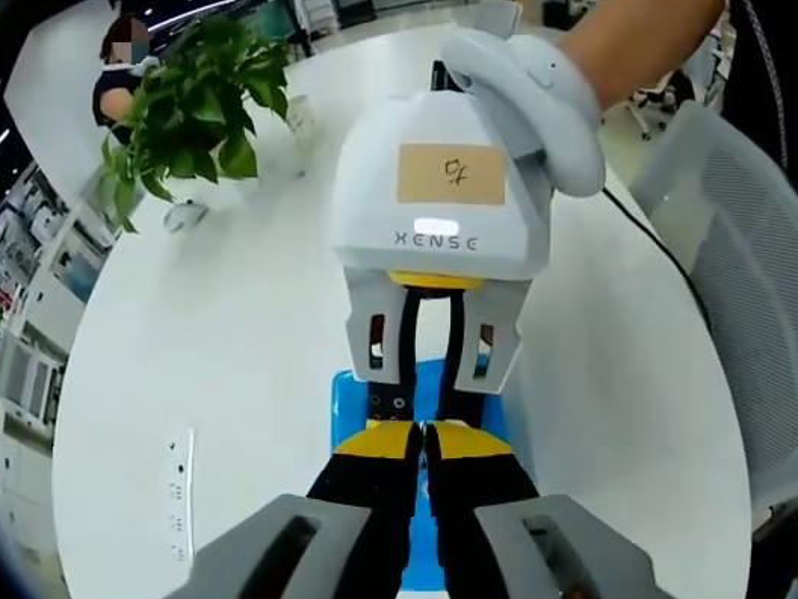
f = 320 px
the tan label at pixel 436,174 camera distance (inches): 2.9
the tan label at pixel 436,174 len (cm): 2.6
